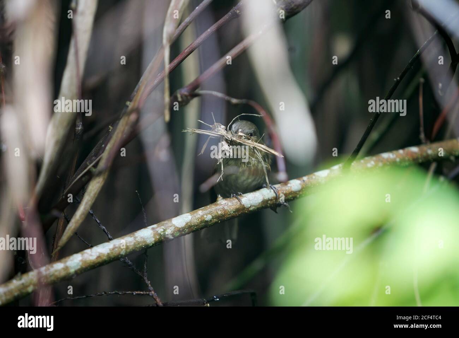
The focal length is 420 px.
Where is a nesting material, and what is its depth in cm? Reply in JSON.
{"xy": [233, 139], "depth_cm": 31.3}
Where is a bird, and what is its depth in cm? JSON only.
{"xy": [242, 168], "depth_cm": 35.3}
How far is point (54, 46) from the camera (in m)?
0.28
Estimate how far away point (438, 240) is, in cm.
31.4
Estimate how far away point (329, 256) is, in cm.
31.8
